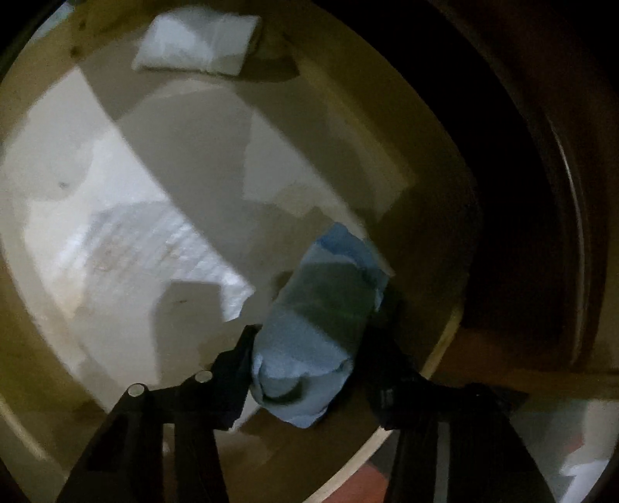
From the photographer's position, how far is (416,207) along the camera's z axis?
0.206 metres

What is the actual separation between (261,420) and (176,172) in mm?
176

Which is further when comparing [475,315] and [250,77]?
[250,77]

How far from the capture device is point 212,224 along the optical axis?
0.143 m

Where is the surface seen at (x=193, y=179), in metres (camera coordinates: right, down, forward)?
(-0.074, -0.058, 0.138)

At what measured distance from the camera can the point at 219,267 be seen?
0.143 m

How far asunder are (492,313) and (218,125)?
210mm

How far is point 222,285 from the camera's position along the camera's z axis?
144 millimetres

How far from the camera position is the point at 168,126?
130mm

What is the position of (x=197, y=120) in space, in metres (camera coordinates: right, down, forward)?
(-0.080, -0.108, 0.138)

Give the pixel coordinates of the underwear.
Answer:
(321,317)

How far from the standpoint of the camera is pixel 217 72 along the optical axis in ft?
0.464

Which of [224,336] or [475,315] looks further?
[224,336]

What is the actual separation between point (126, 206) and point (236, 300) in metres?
0.098

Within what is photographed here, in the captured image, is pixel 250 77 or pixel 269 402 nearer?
pixel 269 402

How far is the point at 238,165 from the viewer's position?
150mm

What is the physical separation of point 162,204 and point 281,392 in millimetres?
130

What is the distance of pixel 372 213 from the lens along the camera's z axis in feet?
0.624
